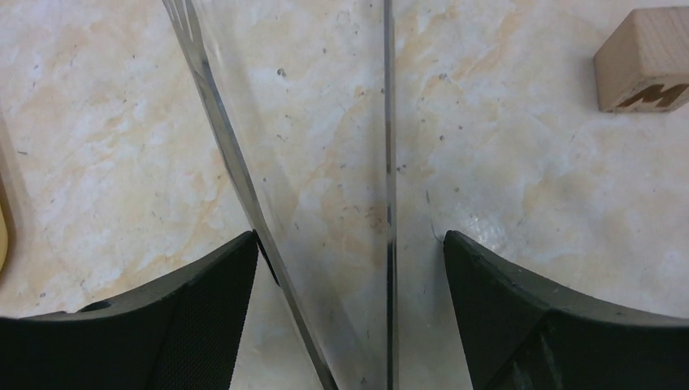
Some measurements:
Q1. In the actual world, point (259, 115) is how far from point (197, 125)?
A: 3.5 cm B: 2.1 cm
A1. A

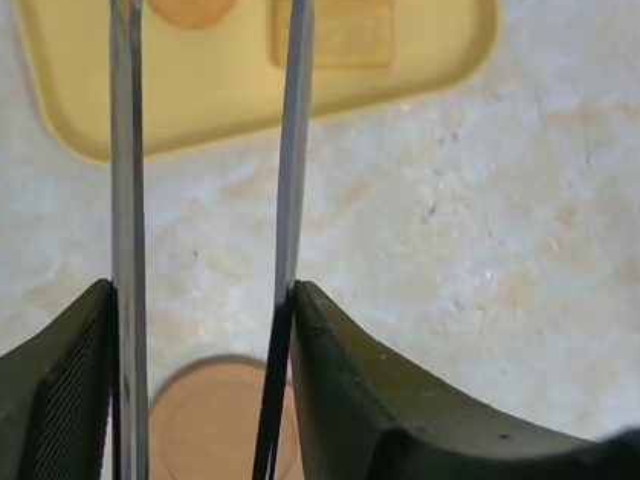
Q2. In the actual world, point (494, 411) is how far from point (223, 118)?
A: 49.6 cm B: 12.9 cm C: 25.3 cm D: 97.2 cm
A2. C

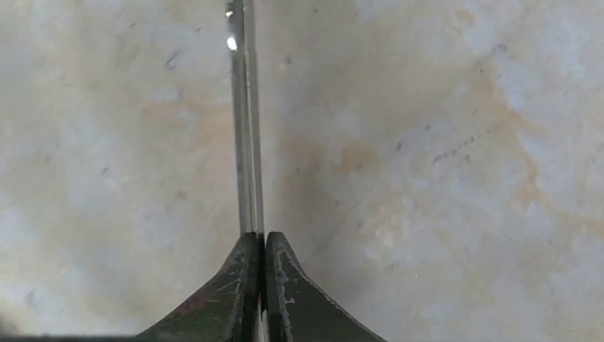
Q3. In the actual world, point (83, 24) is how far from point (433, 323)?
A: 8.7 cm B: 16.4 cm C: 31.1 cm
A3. B

